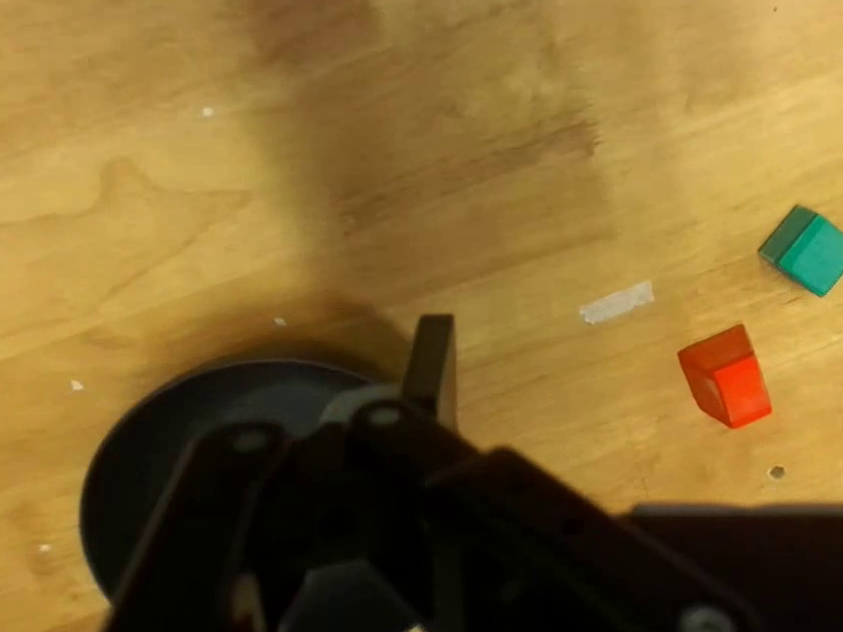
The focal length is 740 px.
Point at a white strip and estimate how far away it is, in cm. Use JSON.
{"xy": [616, 303], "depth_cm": 38.8}
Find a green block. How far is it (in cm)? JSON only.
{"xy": [812, 251], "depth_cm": 38.2}
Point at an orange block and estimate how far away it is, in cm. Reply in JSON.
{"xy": [727, 377], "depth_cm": 38.3}
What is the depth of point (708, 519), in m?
0.095
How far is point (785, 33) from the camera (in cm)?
35.7
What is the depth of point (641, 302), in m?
0.389
